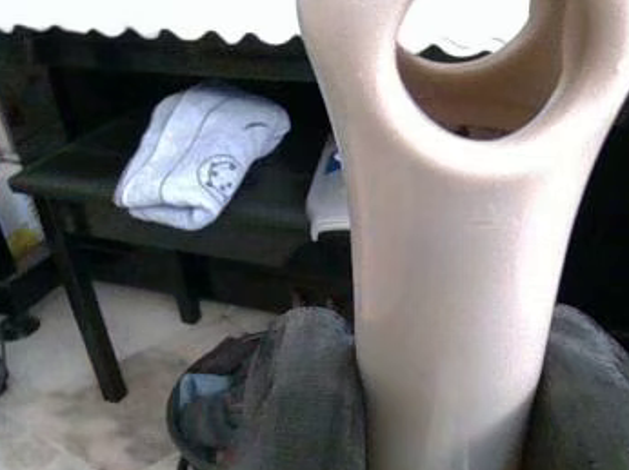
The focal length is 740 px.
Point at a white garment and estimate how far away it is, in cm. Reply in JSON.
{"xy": [213, 129], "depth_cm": 96.5}
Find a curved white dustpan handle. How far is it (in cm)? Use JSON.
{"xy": [462, 224], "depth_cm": 6.4}
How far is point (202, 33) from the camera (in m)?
0.88
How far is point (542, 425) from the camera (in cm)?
8.0
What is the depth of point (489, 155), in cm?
6.2
